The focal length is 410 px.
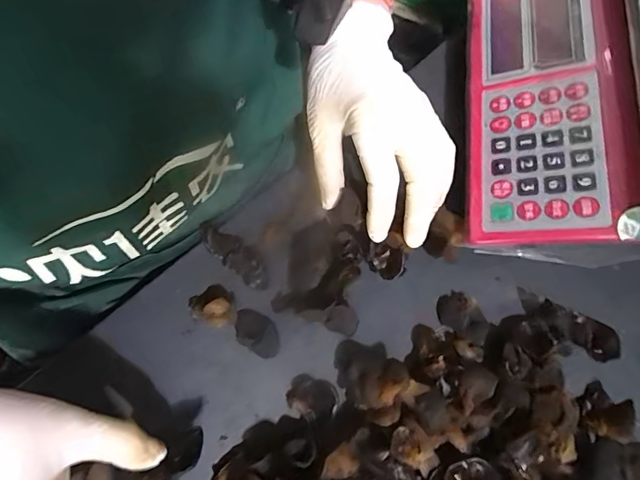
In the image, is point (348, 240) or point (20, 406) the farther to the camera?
point (348, 240)

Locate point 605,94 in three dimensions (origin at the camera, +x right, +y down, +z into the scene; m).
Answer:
(0.202, -0.102, 0.288)

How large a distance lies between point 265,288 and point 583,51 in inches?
11.64

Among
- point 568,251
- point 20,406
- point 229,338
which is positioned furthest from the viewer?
point 229,338

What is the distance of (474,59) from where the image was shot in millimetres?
339

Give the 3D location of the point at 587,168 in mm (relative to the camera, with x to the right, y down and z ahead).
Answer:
(179, -47, 273)

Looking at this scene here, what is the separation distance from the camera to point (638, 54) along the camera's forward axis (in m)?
0.259

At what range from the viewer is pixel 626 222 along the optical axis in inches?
9.89

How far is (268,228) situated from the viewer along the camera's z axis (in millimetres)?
318

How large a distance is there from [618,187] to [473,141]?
101 mm

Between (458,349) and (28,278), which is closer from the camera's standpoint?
(28,278)

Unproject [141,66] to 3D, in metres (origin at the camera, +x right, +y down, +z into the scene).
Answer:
(-0.072, -0.070, 0.168)

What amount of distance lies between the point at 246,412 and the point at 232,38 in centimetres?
24.1

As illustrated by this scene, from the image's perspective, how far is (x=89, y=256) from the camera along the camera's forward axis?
216mm

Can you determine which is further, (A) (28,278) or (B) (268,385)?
(B) (268,385)

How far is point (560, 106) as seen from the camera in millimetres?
294

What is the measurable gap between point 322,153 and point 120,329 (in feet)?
0.644

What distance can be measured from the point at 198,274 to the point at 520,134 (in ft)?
0.870

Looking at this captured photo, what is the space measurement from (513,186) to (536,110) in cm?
6.1

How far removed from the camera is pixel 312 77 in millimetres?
274

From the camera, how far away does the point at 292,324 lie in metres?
0.311

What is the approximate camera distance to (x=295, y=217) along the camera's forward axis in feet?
1.041

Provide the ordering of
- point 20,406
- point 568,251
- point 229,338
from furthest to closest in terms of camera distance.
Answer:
point 229,338, point 568,251, point 20,406
